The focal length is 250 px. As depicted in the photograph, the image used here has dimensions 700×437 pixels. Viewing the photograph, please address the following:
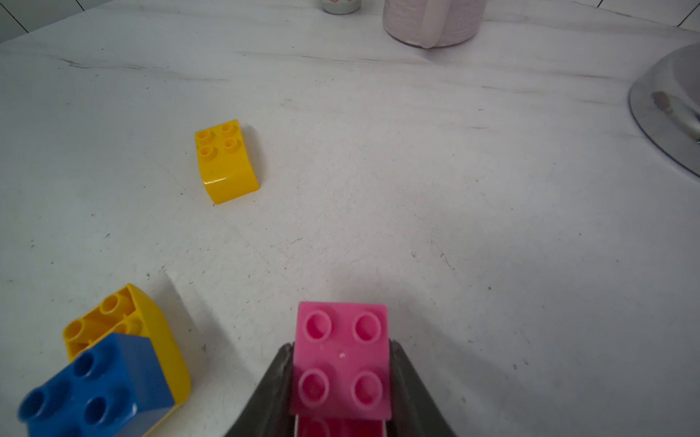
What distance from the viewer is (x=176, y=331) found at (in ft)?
0.429

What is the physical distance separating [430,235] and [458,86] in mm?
149

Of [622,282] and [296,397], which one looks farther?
[622,282]

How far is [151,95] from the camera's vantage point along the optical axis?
236 mm

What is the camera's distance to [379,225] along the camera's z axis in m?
0.156

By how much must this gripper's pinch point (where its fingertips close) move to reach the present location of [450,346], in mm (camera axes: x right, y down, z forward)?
(54, 8, 26)

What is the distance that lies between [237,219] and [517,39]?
0.320 metres

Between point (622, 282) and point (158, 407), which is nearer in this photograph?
point (158, 407)

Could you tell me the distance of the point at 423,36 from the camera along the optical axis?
21.6 cm

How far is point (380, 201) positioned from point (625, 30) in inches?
13.00

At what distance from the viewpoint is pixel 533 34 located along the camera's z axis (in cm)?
25.8

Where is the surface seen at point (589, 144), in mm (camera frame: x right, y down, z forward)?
(184, -50, 180)

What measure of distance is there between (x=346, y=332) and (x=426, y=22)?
0.782 feet

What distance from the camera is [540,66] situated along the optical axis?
229mm

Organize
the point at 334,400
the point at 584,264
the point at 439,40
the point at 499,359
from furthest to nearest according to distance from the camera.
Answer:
the point at 439,40, the point at 584,264, the point at 499,359, the point at 334,400

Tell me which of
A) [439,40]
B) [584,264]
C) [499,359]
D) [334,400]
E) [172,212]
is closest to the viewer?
[334,400]

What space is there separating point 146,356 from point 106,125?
0.216 meters

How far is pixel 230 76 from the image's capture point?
0.245 m

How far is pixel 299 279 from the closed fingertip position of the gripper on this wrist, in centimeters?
5.5

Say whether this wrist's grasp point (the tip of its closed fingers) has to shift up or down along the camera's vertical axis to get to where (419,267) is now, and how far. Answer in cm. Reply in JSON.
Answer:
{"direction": "up", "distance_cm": 2.4}

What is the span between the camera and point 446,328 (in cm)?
12.5

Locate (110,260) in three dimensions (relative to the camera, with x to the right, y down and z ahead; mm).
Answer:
(-143, 25, 153)

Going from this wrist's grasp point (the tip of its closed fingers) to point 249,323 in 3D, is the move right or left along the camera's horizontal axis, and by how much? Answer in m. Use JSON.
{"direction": "left", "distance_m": 0.049}

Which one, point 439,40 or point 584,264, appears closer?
point 584,264

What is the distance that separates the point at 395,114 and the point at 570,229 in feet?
0.459

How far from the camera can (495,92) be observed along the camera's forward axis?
214 mm

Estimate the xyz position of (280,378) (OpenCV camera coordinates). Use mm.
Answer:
(-18, 46, 76)
